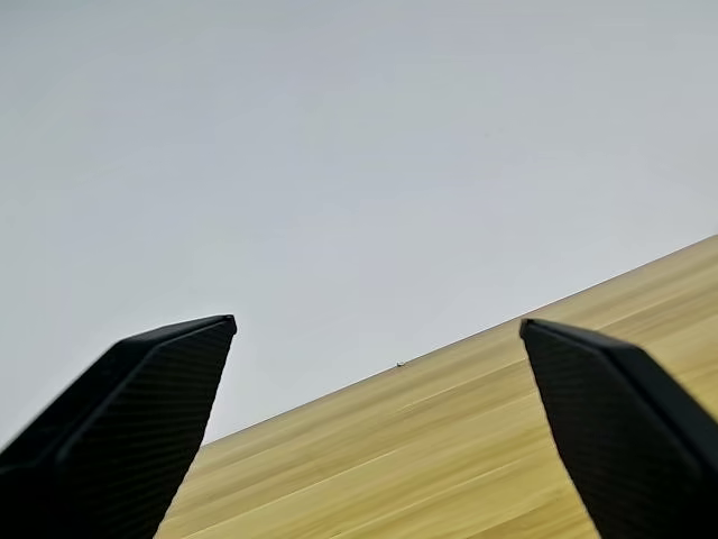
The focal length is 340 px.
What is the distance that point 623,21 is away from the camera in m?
0.681

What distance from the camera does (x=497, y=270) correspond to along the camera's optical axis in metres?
0.746

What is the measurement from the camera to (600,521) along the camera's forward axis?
0.064 meters

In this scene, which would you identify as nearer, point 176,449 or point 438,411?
point 176,449

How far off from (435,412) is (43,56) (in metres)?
0.926

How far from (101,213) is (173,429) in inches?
30.00

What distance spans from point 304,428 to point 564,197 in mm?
717

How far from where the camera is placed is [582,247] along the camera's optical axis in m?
0.754

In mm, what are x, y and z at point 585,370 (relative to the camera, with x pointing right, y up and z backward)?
(44, -16, -67)

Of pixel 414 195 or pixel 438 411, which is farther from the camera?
pixel 414 195

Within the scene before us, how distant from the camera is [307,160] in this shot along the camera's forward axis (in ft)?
2.235

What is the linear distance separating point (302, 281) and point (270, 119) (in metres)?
0.322

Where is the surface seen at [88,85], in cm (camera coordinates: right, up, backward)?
(-50.6, 37.5, -61.6)

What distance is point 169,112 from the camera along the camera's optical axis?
0.636 metres

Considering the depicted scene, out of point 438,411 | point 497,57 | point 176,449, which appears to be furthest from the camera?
point 497,57

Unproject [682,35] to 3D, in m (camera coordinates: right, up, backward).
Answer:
(0.670, 0.536, -0.689)

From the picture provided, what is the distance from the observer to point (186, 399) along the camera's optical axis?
0.247ft

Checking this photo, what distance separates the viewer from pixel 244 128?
661 millimetres

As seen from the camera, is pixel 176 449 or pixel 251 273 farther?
pixel 251 273

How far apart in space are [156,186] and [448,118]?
1.935 ft

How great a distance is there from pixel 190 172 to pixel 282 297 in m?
0.298

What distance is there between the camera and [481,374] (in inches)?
22.34

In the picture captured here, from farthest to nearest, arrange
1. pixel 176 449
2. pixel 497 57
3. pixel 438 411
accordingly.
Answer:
pixel 497 57
pixel 438 411
pixel 176 449
